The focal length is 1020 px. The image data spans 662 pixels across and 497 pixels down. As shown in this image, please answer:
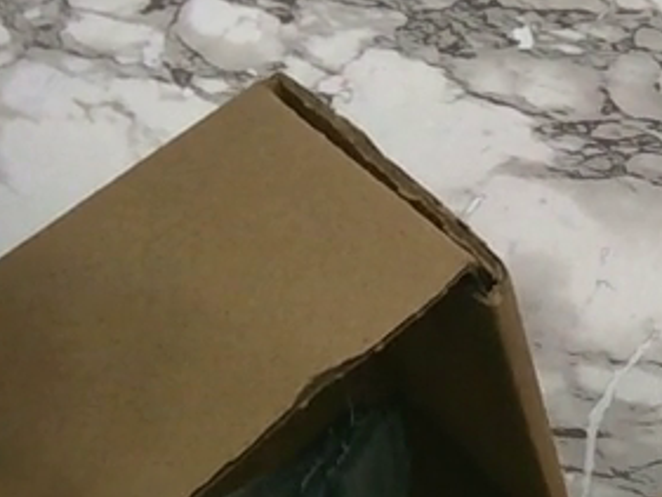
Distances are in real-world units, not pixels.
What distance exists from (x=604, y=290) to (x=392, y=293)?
11.6cm

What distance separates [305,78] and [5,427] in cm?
17.5

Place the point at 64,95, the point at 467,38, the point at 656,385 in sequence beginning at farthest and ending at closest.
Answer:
the point at 64,95
the point at 467,38
the point at 656,385

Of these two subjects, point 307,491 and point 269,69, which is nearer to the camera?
point 307,491

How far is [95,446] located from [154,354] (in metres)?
0.012

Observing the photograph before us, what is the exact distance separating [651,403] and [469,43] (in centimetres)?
11.8

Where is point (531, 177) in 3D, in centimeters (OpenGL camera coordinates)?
(4.9, 1.7, -24.7)

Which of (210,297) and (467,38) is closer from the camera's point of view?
(210,297)

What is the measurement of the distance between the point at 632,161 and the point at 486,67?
51 mm

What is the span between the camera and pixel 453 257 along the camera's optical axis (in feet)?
0.398

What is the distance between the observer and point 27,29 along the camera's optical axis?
1.063ft

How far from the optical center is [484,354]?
13.7 centimetres

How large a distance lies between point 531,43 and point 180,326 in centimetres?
17.5

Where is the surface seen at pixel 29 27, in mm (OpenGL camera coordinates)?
(-83, 63, -324)

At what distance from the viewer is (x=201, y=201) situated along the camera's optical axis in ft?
0.456

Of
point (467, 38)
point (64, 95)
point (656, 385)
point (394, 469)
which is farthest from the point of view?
point (64, 95)

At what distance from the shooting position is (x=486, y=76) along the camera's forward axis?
0.888ft

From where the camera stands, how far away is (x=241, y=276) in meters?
0.129

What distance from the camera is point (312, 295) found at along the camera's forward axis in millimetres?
124

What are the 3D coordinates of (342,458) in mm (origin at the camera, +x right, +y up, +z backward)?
(2, -24, -120)

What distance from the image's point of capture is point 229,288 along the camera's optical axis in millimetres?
128

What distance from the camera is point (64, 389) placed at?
0.127 m
